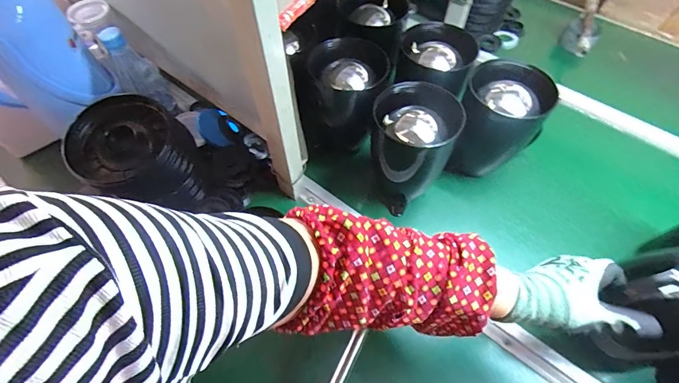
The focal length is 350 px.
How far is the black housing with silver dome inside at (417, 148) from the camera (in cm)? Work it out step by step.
Endpoints: (399, 83), (399, 216)
Real size ~ 22.0 cm
Size in pixels = 216 - 83 = 133 px
Depth = focal length * real size / size in pixels = 350 * 22.0 / 133 = 57.9 cm
